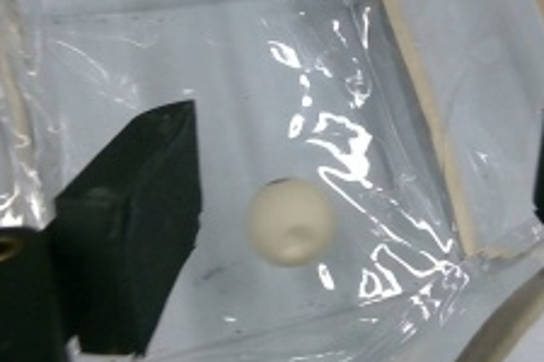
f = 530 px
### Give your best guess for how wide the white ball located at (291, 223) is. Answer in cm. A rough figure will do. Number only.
5

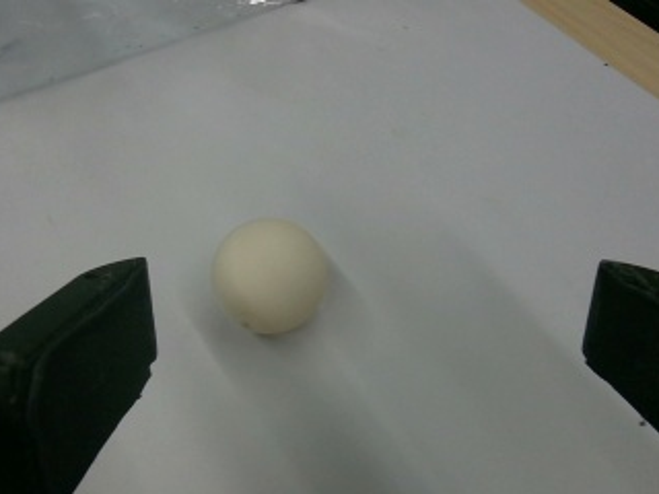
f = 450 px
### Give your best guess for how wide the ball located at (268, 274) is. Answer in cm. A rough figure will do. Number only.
4

